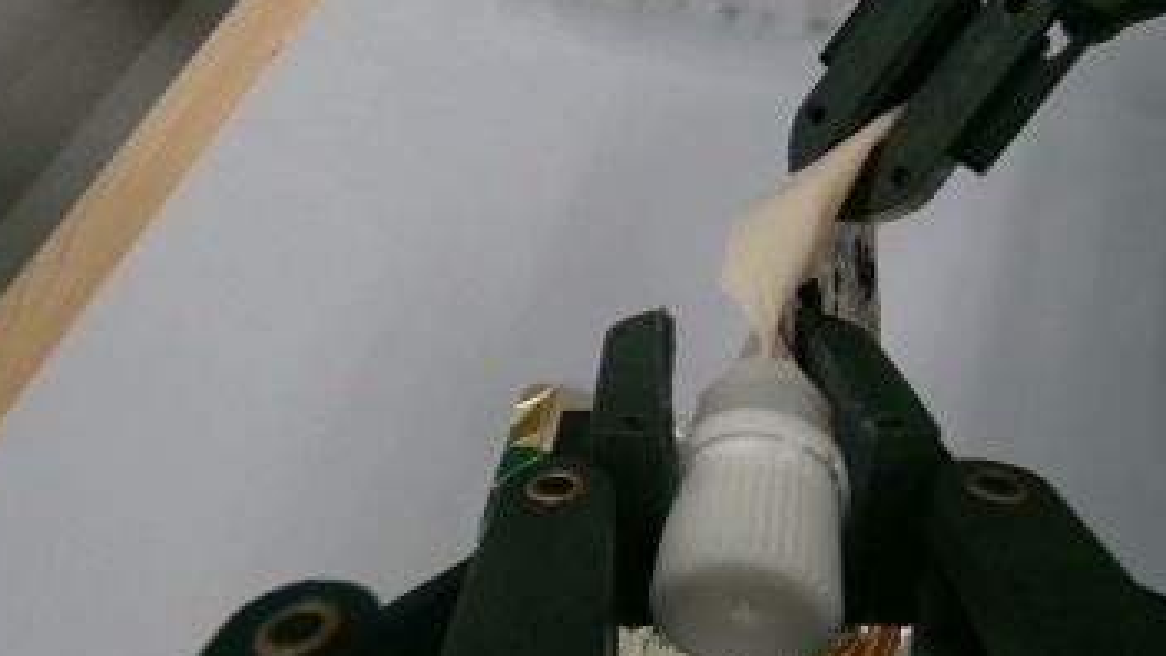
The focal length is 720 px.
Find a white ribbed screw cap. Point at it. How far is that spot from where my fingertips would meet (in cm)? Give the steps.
Where the fingertips would meet: pixel (717, 379), depth ≈ 11.4 cm
White ribbed screw cap: pixel (746, 581), depth ≈ 7.1 cm
Forward = object depth - fingertip depth = 7.1 - 11.4 = -4.3 cm
Right of the fingertips ≈ -0.1 cm
Down from the fingertips ≈ 1.7 cm
Distance = √(forward² + right² + down²) = √((-4.3)² + (-0.1)² + 1.7²) = 4.6 cm
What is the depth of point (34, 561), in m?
0.312
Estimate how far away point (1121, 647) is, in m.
0.051
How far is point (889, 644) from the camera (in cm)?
23.0
